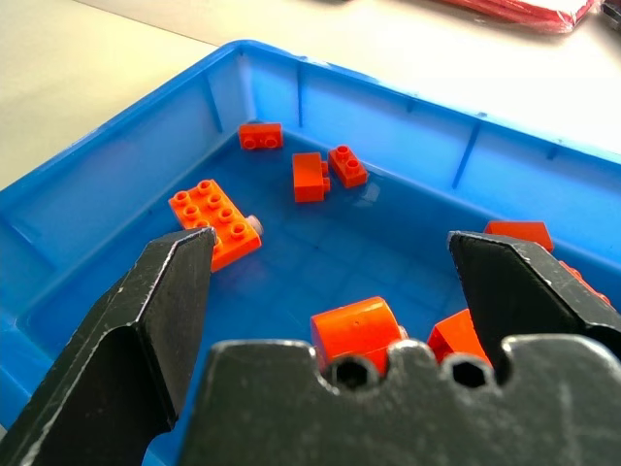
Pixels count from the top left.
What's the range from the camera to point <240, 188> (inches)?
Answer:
10.3
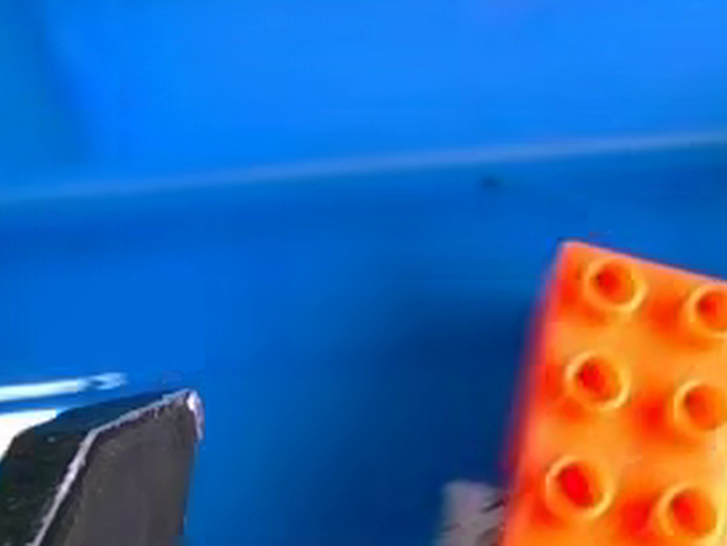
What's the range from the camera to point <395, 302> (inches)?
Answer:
6.6
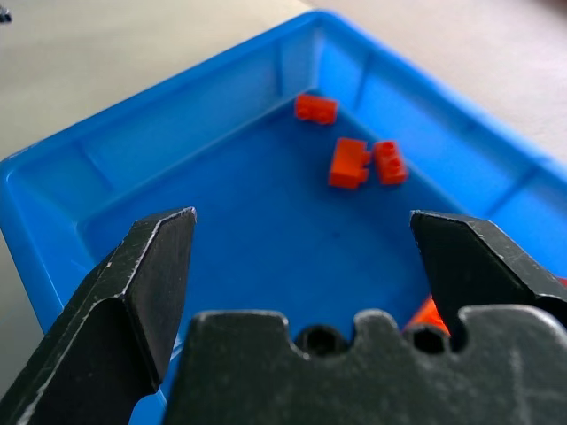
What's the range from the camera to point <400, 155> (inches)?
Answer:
9.7
